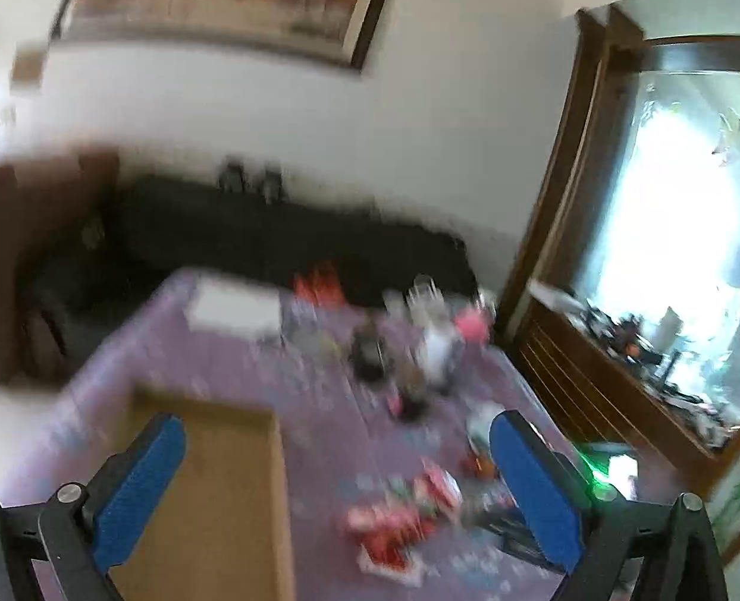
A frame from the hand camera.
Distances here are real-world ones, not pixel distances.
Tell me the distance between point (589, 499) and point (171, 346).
0.61 m
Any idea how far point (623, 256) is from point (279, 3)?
2.11 m
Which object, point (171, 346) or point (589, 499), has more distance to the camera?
Point (171, 346)
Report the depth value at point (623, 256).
1.49 m
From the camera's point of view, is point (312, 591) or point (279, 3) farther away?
Point (279, 3)
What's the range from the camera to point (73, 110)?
1.34 m
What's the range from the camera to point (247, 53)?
1.47 m
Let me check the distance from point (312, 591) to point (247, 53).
2.02 m
